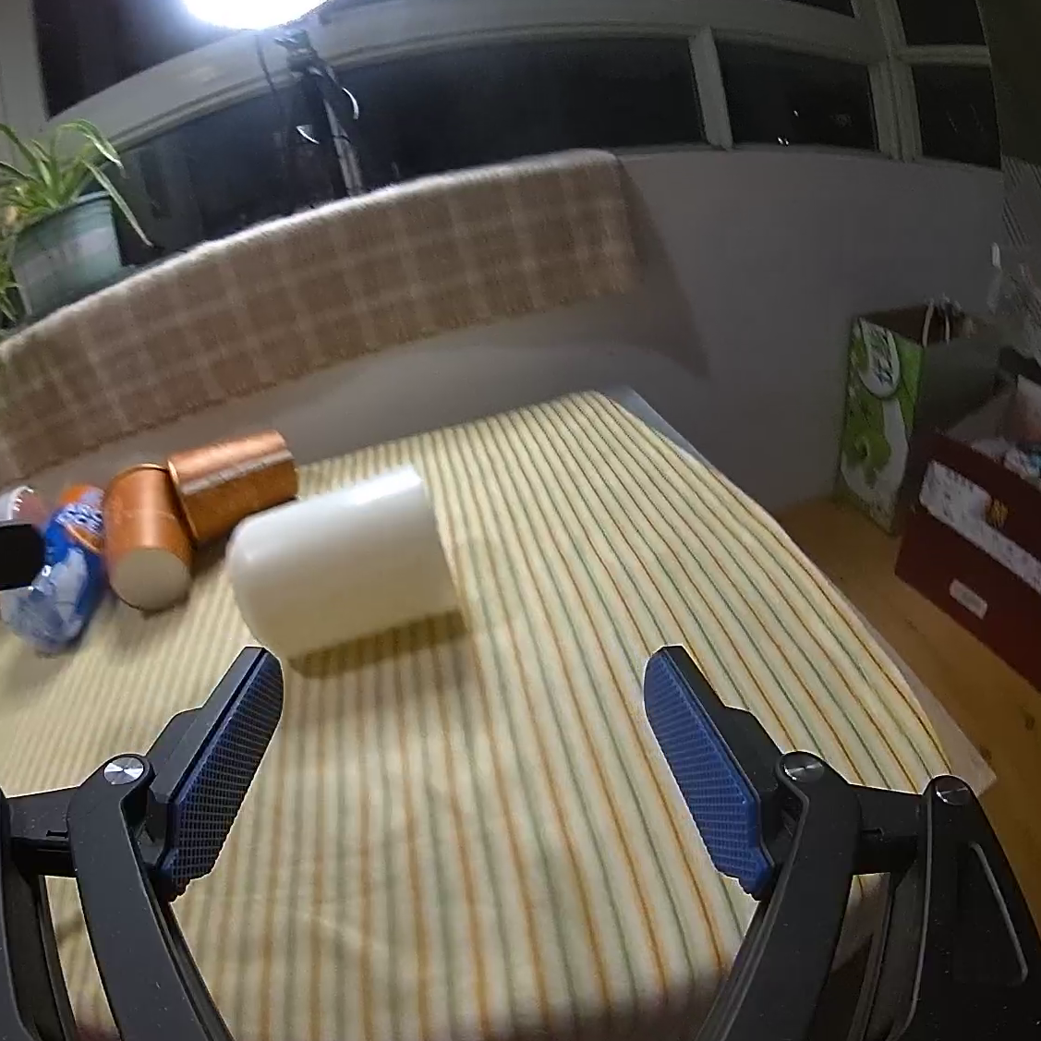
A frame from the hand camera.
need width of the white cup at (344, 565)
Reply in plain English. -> For the white cup at (344, 565), the width is 6.6 centimetres.
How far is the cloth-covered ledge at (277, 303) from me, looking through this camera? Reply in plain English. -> From the lens, the cloth-covered ledge at (277, 303) is about 42.9 centimetres away.
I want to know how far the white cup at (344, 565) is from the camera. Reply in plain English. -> In camera coordinates, the white cup at (344, 565) has a depth of 24.0 centimetres.
